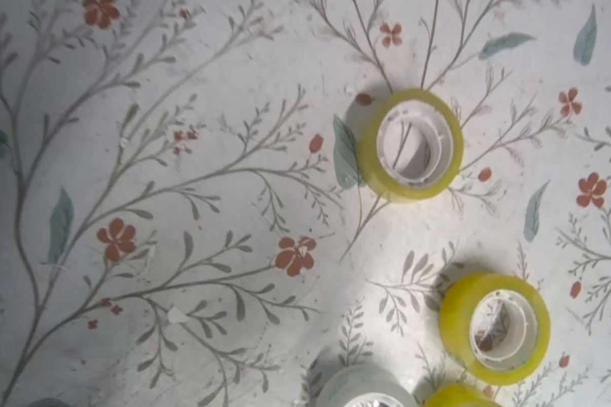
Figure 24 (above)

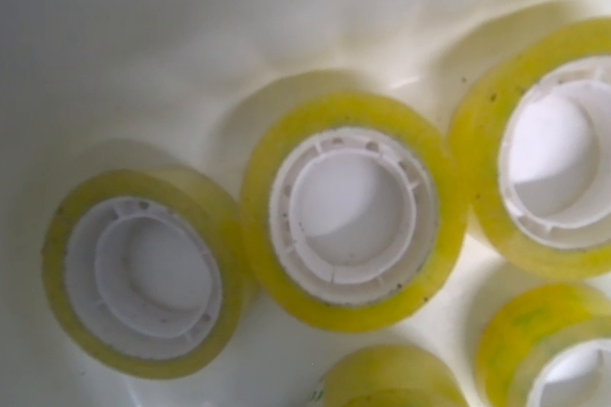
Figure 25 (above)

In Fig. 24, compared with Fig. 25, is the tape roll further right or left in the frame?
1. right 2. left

1. right

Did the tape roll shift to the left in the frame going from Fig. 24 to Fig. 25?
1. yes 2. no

1. yes

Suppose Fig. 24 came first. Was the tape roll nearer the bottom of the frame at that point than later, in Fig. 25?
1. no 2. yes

1. no

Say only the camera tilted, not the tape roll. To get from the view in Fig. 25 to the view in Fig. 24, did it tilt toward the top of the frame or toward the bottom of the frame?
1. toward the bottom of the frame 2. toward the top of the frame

1. toward the bottom of the frame

